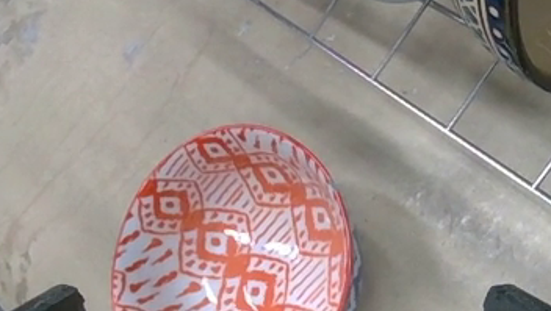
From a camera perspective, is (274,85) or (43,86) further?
(43,86)

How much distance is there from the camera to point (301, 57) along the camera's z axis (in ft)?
1.14

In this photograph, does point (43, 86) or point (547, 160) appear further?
point (43, 86)

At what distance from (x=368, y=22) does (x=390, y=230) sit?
0.335 feet

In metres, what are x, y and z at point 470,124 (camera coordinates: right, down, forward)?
(0.082, -0.013, 0.285)

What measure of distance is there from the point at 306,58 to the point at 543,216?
0.467 feet

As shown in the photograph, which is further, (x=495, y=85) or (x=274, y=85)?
(x=274, y=85)

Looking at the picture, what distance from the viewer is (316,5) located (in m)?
0.35

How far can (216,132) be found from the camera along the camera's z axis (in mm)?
285

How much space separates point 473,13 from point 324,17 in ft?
0.54

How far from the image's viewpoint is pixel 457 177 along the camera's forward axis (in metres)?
0.28

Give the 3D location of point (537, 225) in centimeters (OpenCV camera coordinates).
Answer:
(10.1, 2.7, 25.8)

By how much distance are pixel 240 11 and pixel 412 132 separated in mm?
130

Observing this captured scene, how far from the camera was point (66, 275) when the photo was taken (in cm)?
39.8

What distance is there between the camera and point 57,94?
1.477 ft

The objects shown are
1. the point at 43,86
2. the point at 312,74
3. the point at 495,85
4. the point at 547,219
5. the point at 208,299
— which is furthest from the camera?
the point at 43,86

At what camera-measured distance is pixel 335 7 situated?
13.52 inches

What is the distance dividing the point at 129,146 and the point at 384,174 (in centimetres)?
16.4

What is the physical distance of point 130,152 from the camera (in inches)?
15.57

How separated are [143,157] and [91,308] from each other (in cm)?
9.1

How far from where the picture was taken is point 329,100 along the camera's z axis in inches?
12.95

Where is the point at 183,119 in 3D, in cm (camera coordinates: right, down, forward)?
(-5.0, -1.9, 38.0)

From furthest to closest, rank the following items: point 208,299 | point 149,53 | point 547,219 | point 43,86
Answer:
point 43,86 > point 149,53 > point 208,299 > point 547,219
